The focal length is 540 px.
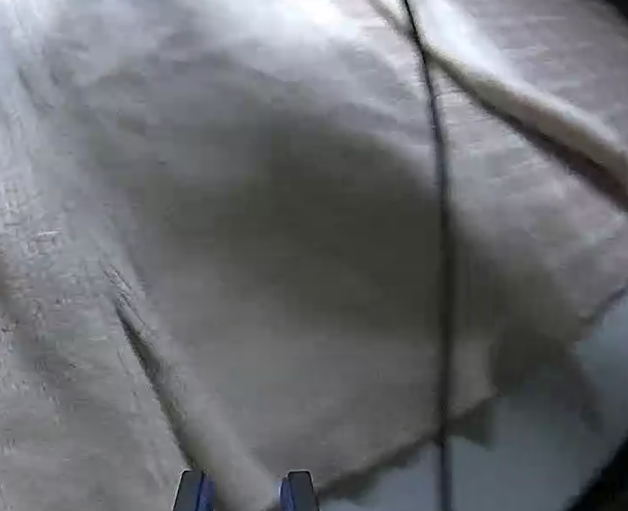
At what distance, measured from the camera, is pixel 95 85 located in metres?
0.226

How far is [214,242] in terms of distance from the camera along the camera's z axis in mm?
193

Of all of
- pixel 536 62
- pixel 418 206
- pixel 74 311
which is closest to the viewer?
pixel 74 311

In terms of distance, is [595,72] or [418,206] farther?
[595,72]

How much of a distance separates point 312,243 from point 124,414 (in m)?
0.094

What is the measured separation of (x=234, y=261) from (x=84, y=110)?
102 millimetres

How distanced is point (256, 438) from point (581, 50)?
455 millimetres

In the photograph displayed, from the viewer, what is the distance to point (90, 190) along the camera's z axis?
7.76 inches

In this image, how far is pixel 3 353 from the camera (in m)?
0.152

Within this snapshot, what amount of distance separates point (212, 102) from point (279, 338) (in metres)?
0.112

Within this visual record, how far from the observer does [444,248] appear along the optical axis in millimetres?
228

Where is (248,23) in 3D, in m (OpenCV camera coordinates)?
(-0.031, -0.124, 0.266)

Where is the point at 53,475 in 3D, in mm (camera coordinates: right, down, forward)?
(-77, 64, 137)

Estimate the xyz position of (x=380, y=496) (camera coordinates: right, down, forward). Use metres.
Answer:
(0.023, 0.078, 0.165)

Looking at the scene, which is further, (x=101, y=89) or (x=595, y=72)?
(x=595, y=72)

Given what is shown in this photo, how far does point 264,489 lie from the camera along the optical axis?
0.153 m

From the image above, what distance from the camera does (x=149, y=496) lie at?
0.462 ft

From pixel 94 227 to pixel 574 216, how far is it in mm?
243

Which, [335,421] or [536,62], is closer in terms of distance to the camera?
[335,421]

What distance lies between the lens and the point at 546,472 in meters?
0.190

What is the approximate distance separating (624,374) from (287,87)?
8.42 inches

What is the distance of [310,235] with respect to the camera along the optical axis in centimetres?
20.8

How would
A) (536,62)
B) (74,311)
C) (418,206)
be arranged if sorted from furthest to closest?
(536,62), (418,206), (74,311)
